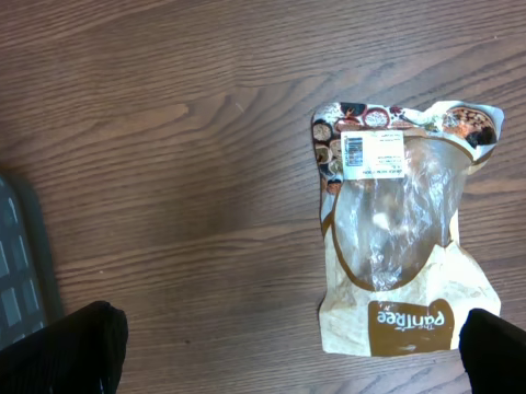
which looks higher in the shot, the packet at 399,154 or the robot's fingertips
The packet at 399,154
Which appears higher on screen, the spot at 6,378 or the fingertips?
The fingertips
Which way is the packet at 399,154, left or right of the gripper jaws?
Right
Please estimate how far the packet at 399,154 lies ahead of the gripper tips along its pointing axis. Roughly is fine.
8 inches
